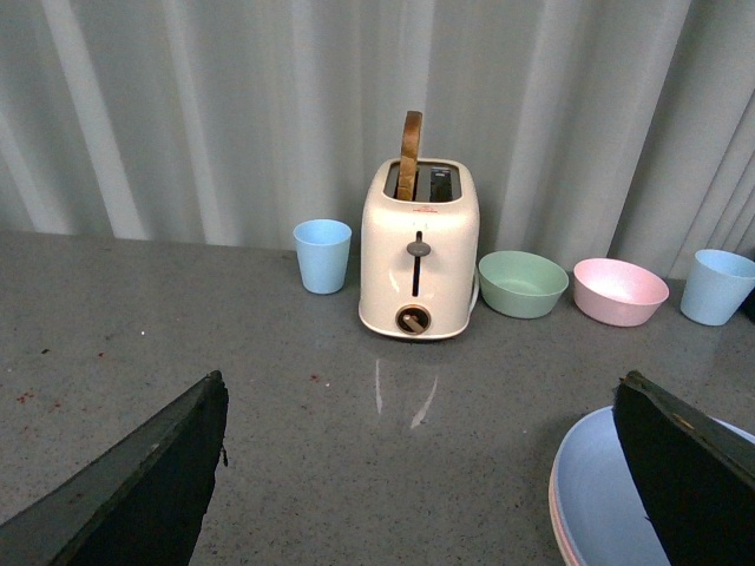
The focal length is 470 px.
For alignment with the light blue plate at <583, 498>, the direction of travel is right.
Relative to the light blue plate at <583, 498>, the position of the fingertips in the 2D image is higher.
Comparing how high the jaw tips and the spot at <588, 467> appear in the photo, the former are higher.
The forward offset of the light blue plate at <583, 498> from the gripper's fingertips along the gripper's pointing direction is 168 mm.
